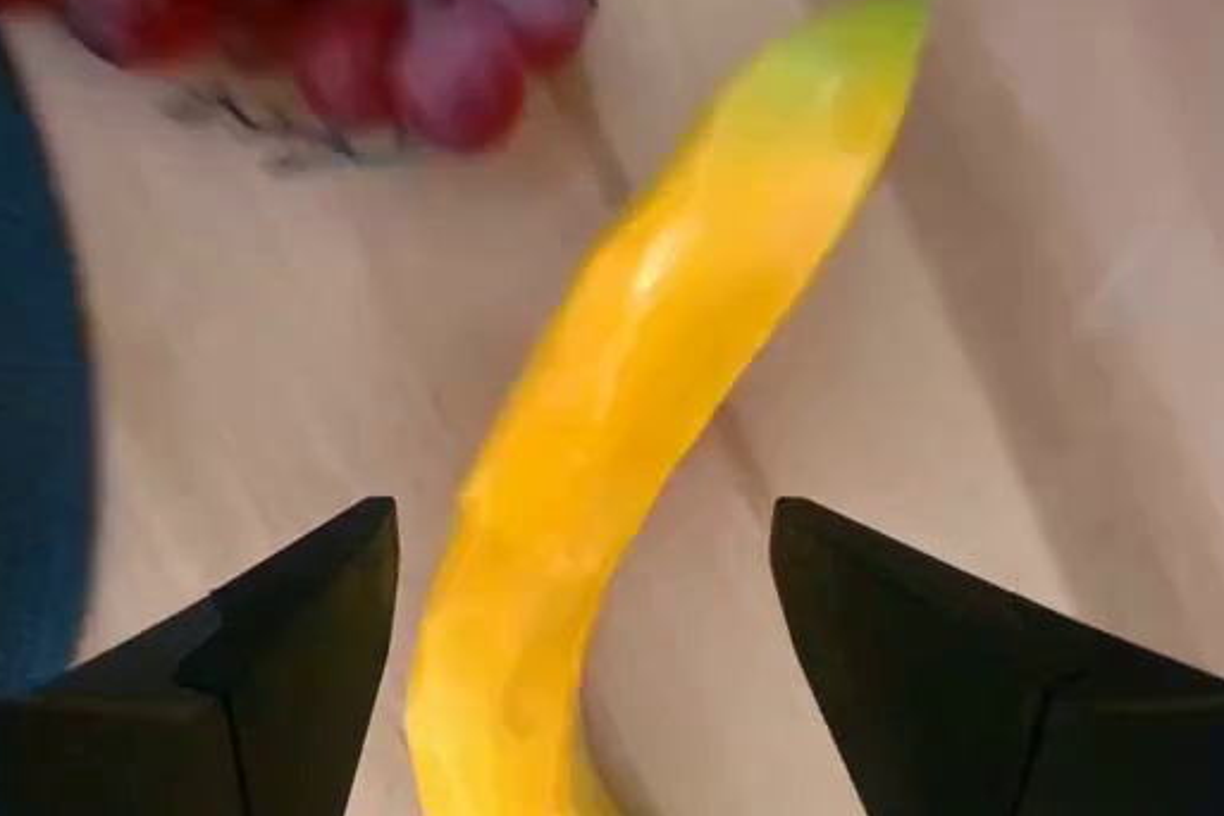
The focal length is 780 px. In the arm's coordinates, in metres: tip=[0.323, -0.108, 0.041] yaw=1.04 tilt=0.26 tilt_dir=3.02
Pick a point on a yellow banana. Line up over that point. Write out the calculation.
Yellow banana: at (643, 416)
Where the gripper would land: (601, 512)
Error right in the picture ≈ 0.006 m
Error up in the picture ≈ 0.015 m
Picture right, in the arm's axes = (cos(yaw), sin(yaw)) = (cos(1.04), sin(1.04)) = (0.506, 0.862)
Picture up, in the arm's axes = (-sin(yaw), cos(yaw)) = (-0.862, 0.506)
Move = error right * picture right + error up * picture up = 0.006 * (0.506, 0.862) + 0.015 * (-0.862, 0.506) = (-0.010, 0.013) m
New position = tip + move = (0.323, -0.108) + (-0.010, 0.013) = (0.313, -0.095) m
Distance to move = sqrt((-0.010)^2 + 0.013^2) = 0.016 m
Already lined up (within 0.02 m)? 0.016 < 0.02, so yes
